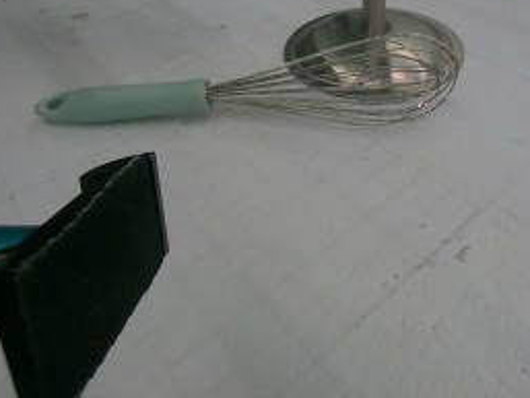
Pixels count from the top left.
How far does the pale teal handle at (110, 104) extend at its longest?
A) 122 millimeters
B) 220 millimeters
A)
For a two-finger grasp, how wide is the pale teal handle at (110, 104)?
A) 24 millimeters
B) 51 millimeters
A)
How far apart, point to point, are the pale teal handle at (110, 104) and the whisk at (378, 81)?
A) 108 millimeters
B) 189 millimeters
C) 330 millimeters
B)
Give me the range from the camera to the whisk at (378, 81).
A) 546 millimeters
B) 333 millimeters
B)
